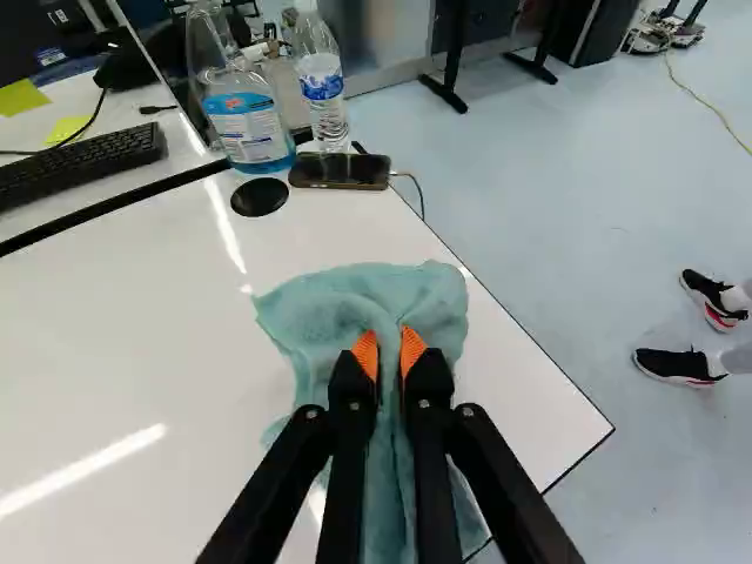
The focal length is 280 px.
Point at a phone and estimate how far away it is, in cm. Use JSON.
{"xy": [348, 170], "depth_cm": 45.8}
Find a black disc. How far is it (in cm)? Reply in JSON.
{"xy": [260, 196], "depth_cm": 44.0}
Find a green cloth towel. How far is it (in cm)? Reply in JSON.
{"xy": [314, 316], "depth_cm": 16.5}
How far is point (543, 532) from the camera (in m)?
0.080
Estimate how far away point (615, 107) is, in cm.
207.5
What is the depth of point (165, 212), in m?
0.429
